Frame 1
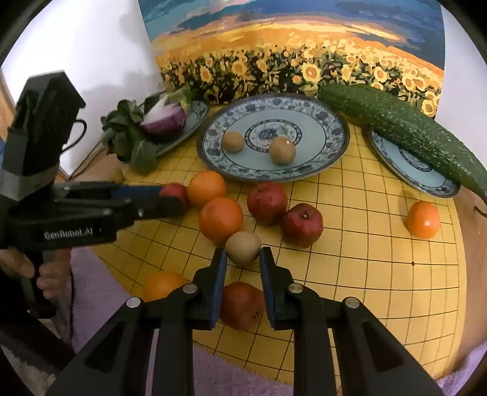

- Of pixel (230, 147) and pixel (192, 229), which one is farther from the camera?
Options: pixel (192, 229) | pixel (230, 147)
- pixel (230, 147)
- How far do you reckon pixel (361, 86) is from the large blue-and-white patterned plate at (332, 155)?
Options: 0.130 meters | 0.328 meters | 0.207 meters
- 0.130 meters
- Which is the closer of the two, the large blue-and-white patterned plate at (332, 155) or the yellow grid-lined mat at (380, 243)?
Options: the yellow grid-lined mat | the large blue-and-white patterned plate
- the yellow grid-lined mat
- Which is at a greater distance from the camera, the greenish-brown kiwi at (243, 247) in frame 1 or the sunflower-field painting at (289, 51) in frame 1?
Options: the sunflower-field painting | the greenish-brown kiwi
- the sunflower-field painting
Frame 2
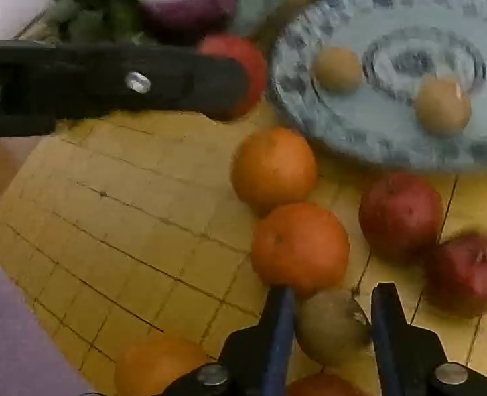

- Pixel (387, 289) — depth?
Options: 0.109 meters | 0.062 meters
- 0.109 meters
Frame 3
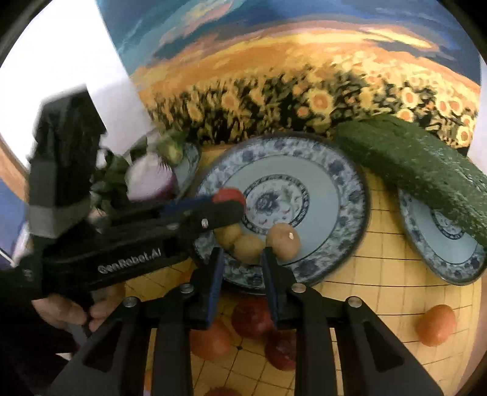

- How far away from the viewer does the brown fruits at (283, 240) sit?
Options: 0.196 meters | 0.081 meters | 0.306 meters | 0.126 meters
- 0.126 meters
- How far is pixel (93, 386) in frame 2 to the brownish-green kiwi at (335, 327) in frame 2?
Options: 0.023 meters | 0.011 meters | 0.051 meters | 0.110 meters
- 0.110 meters
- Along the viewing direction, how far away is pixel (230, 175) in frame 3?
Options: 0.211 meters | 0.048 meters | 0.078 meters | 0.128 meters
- 0.211 meters
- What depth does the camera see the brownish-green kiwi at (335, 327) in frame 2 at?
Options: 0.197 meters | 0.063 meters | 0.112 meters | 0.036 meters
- 0.112 meters
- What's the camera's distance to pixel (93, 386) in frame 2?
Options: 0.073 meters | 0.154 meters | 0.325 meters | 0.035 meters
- 0.154 meters
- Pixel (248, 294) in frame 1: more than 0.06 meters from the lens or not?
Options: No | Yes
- Yes
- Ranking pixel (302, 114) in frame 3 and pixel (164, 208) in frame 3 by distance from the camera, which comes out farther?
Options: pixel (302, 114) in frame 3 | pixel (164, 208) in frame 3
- pixel (302, 114) in frame 3
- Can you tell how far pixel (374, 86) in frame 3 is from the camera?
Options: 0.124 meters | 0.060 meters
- 0.124 meters
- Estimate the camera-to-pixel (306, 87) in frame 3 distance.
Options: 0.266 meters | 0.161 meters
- 0.161 meters
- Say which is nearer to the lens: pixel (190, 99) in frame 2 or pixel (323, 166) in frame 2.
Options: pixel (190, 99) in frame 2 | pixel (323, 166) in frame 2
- pixel (190, 99) in frame 2
